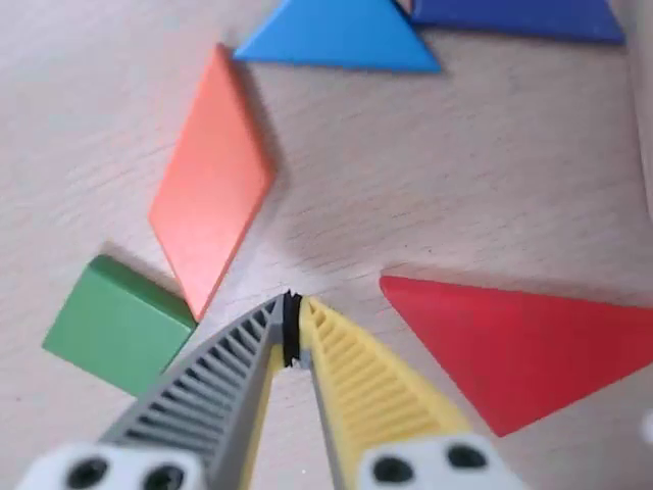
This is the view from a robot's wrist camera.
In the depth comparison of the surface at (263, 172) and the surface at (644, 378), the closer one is the surface at (263, 172).
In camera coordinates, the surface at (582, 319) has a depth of 134 millimeters.
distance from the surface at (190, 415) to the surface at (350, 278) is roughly 64 millimeters
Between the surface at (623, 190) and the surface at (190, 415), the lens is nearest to the surface at (190, 415).
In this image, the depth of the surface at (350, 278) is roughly 135 millimeters.
